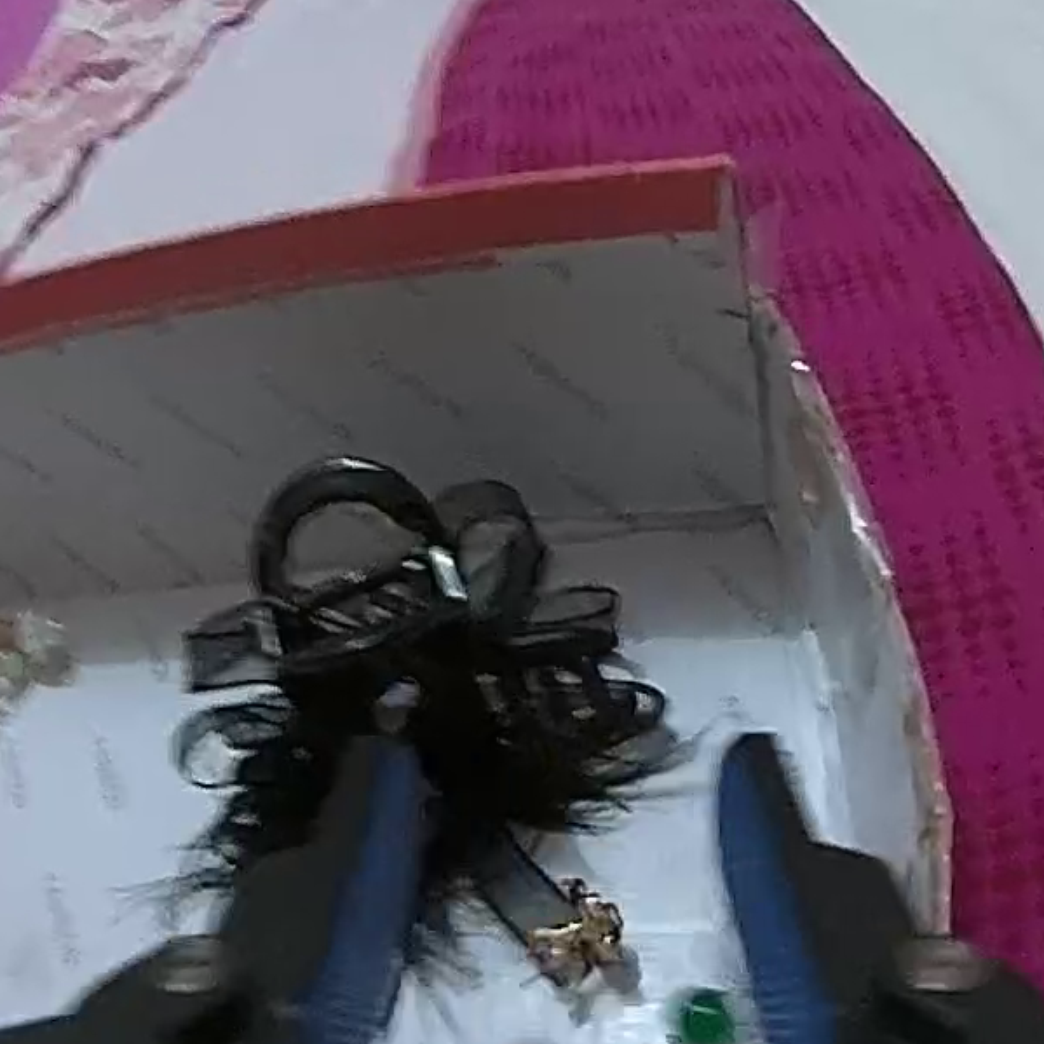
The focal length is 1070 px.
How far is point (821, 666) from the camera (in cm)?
18.4
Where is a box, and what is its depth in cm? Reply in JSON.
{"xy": [75, 445], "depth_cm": 22.1}
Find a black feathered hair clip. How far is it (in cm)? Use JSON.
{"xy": [433, 626], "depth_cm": 16.1}
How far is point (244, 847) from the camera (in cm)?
17.9
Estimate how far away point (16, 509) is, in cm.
23.6
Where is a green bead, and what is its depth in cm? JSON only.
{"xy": [705, 1027], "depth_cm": 14.0}
